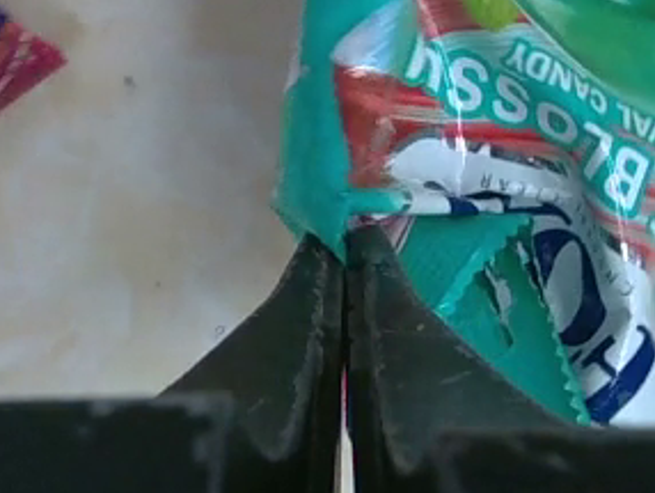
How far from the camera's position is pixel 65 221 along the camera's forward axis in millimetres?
184

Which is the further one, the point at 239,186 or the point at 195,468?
the point at 239,186

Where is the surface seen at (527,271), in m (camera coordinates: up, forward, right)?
(-0.004, 0.150, 0.033)

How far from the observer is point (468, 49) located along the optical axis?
14.5cm

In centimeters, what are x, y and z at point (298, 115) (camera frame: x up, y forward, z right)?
(2.0, 13.9, -0.4)

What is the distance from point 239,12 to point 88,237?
56mm

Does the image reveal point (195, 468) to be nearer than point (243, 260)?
Yes

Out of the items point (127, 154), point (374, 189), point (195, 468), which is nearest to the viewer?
point (195, 468)

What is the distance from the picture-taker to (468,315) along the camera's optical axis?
14.6 cm

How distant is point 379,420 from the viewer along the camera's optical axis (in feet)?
0.25

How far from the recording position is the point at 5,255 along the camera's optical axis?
0.600ft

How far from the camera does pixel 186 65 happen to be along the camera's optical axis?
0.18 metres

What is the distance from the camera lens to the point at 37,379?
0.19 meters

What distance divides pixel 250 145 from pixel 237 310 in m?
0.04

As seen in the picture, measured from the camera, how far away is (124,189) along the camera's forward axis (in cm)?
18.5

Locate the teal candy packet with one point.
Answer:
(564, 19)

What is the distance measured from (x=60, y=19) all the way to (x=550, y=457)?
0.16m

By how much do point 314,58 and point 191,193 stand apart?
59 millimetres
